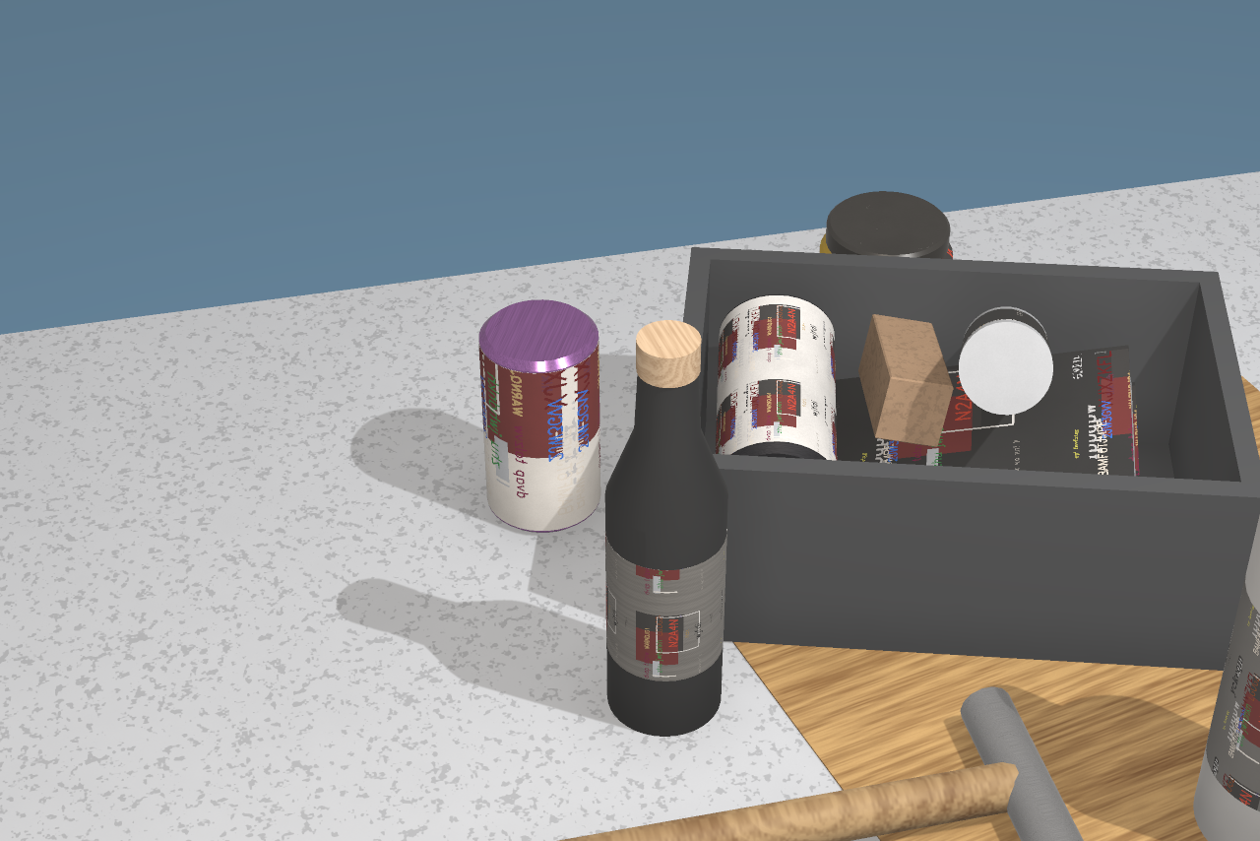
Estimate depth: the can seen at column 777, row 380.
1.189m

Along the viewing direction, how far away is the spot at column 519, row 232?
3.014m

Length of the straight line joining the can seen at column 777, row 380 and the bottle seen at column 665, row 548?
0.173m

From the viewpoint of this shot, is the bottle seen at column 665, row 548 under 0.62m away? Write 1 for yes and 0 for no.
0

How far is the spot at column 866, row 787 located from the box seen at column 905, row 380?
0.219m

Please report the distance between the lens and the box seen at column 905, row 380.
1.155m

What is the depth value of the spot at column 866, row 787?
1.069m

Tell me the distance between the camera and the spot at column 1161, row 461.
1.299m

